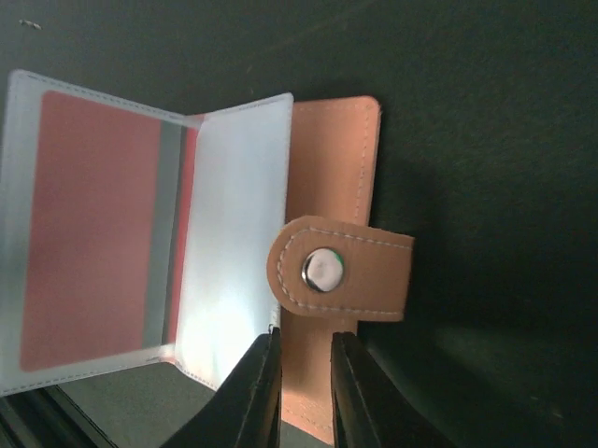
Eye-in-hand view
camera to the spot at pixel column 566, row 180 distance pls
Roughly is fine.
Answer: 8 centimetres.
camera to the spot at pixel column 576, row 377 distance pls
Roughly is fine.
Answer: 8 centimetres.
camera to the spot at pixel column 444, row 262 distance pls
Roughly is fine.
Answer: 10 centimetres.
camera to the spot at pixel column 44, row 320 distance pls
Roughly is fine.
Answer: 11 centimetres.
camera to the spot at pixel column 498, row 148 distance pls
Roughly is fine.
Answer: 9 centimetres.
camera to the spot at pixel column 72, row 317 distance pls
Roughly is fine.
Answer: 11 centimetres.
